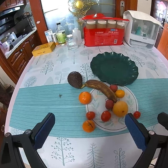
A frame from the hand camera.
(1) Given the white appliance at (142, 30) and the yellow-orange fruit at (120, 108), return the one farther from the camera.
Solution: The white appliance, I'd say.
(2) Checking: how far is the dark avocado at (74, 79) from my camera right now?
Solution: Its depth is about 32.9 centimeters.
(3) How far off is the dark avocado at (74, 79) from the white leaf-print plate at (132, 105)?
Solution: 24.5 centimeters or so.
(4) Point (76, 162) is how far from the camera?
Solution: Depth: 18.7 centimeters.
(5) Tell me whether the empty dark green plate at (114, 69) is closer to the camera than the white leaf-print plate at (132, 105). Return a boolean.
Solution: false
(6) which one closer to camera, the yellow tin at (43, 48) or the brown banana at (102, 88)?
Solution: The brown banana is closest.
